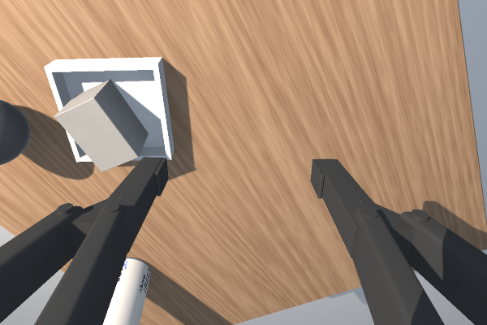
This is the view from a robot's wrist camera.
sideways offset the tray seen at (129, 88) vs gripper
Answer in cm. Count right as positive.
-9.5
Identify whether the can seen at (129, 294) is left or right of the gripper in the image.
left
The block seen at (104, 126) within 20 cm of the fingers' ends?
yes
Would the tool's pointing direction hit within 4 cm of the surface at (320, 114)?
no
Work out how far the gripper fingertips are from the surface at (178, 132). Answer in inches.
6.1
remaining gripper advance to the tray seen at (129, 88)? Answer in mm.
126
